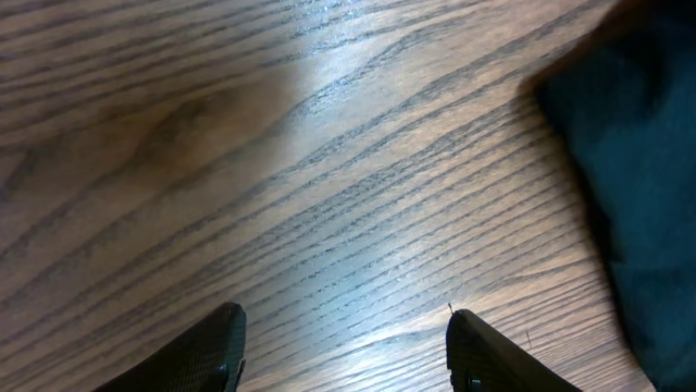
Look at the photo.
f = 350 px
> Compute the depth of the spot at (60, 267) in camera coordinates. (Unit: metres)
The depth is 0.12 m.
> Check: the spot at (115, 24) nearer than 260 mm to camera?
yes
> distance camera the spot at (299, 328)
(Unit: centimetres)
About 15 cm from the camera.
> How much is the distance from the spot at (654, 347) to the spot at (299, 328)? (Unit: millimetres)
I'd say 204 mm.
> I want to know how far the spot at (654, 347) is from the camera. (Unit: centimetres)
20 cm or so.
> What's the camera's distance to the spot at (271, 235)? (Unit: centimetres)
That's 14 cm.
